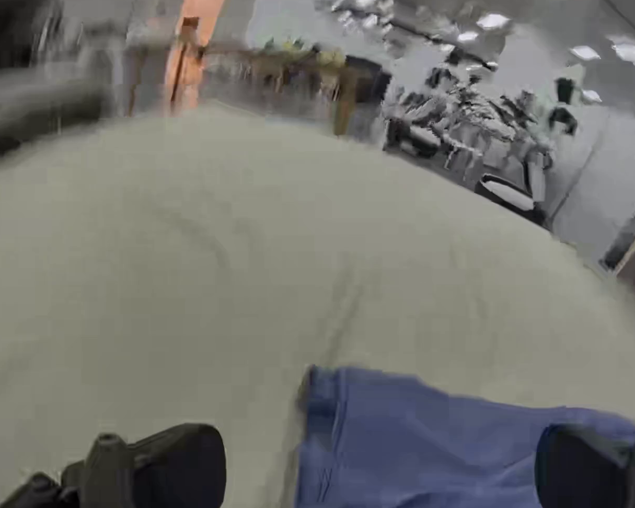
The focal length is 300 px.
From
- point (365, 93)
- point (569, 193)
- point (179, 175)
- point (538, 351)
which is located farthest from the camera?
point (365, 93)

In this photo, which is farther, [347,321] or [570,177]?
[570,177]

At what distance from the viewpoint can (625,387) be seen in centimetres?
28.2

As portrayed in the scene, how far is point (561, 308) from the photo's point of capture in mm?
432

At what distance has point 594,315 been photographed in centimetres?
46.8

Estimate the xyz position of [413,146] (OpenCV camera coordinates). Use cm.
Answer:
(114.6, -138.2, 345.5)

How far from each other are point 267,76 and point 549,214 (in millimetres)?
5950

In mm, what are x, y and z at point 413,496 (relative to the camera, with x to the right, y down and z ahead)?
(54, 158, 142)

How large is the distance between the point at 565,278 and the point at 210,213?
811mm

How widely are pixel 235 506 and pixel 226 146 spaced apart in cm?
64.4

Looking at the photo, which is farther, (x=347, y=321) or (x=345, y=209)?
(x=345, y=209)

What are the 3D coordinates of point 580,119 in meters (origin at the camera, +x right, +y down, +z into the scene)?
(3.198, -1.893, 2.518)

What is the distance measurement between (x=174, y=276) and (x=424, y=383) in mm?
245

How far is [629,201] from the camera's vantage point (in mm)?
1688

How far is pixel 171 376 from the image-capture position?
0.182m

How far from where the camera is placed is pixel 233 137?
0.698m

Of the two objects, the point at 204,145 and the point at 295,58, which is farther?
the point at 295,58

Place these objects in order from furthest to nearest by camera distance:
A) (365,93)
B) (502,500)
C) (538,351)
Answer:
1. (365,93)
2. (538,351)
3. (502,500)

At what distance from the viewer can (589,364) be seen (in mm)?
310

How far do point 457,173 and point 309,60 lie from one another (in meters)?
2.601

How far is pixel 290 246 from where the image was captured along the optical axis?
0.353 meters

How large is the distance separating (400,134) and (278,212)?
11.528 feet

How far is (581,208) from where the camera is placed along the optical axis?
2.345 meters
